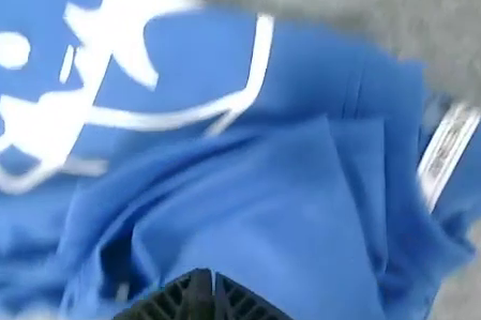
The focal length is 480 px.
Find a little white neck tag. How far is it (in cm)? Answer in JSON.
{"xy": [448, 146], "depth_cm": 17.3}
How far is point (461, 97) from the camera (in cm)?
17.1
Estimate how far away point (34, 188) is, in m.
0.183
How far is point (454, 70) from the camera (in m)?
0.168
